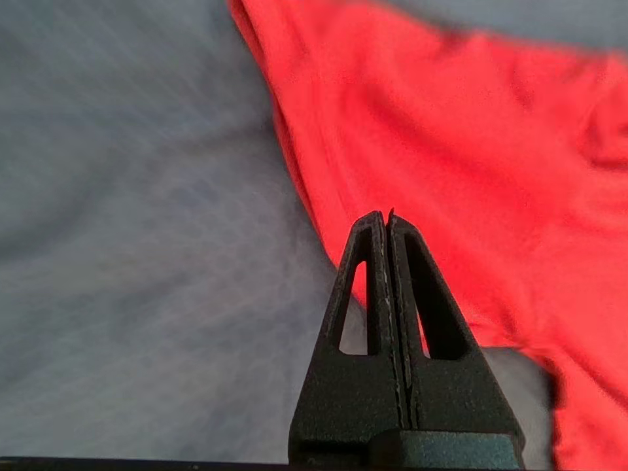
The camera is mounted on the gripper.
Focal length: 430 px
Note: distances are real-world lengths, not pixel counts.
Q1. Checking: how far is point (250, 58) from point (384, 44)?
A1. Around 0.050 m.

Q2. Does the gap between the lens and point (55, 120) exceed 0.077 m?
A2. Yes.

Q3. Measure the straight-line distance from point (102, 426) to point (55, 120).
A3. Around 0.101 m.

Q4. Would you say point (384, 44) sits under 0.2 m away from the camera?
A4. Yes.

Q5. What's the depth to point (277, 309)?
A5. Around 0.155 m.

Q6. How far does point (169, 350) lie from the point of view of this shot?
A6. Around 0.147 m.

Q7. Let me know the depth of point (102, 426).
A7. Around 0.144 m.

